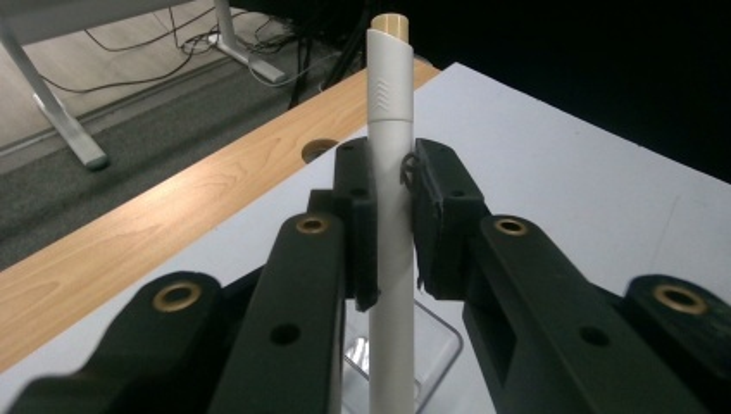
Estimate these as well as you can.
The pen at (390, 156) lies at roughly 0.099 m from the camera.
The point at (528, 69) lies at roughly 0.892 m from the camera.
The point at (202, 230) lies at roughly 0.336 m from the camera.
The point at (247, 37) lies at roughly 1.844 m from the camera.
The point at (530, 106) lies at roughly 0.469 m from the camera.
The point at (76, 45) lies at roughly 1.667 m from the camera.
